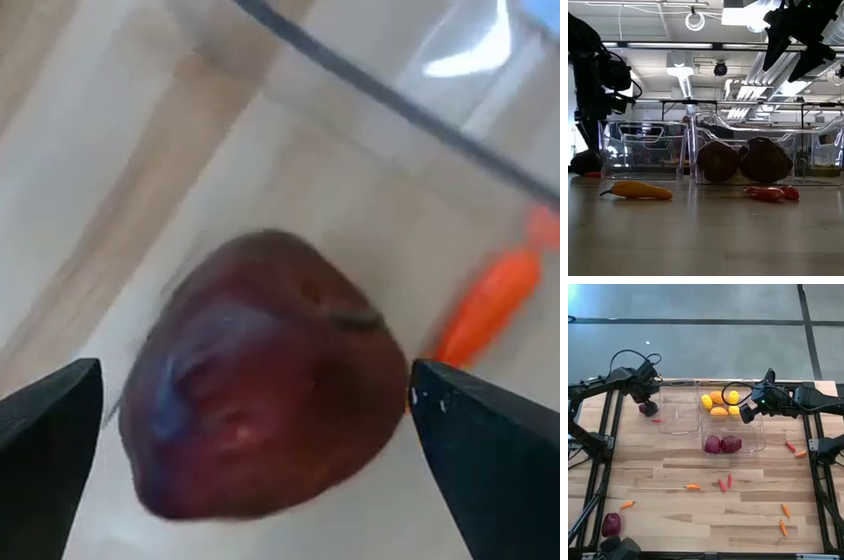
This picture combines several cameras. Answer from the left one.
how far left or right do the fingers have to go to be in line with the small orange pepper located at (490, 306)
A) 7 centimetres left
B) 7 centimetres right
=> B) 7 centimetres right
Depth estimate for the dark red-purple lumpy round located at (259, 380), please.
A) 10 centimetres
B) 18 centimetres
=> A) 10 centimetres
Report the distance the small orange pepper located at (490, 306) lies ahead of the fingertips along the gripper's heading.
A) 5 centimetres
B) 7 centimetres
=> A) 5 centimetres
